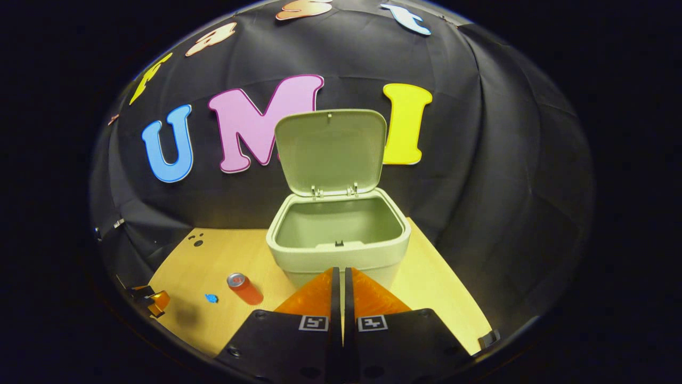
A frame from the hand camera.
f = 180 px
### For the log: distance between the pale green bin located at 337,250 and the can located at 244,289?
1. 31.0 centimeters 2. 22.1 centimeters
1

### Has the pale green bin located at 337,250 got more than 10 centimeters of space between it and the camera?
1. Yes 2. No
1

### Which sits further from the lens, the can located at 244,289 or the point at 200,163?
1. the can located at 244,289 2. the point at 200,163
2

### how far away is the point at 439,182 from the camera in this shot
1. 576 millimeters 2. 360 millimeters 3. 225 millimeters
1

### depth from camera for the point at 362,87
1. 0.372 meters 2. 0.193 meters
1

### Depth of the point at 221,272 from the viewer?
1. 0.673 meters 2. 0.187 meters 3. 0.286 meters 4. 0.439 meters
4

